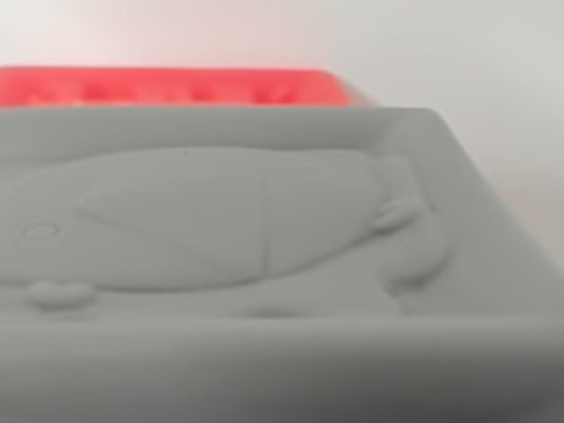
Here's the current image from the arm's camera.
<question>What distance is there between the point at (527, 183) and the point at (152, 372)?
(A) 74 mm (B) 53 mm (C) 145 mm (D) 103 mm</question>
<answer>D</answer>
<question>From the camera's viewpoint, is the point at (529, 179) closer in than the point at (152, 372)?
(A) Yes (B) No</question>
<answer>B</answer>
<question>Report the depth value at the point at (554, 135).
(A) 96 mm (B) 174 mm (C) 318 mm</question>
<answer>B</answer>
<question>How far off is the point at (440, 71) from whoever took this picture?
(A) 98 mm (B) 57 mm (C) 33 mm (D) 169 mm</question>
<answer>D</answer>
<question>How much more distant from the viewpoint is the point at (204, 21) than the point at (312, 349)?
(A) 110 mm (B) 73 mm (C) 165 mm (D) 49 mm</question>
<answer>B</answer>
